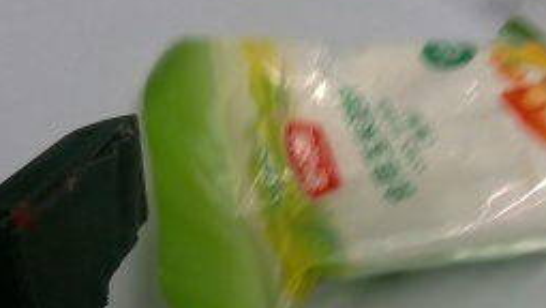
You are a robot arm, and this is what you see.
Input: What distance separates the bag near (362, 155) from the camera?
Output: 18.9 cm.
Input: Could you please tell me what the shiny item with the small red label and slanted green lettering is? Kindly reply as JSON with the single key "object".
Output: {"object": "plastic package"}
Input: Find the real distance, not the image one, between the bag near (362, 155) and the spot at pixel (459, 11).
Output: 18.8 cm.
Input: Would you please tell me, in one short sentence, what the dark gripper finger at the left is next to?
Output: The dark gripper finger is next to the green end of the plastic package.
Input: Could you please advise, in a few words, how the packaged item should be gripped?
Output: Grip gently, without tearing the wrapper.
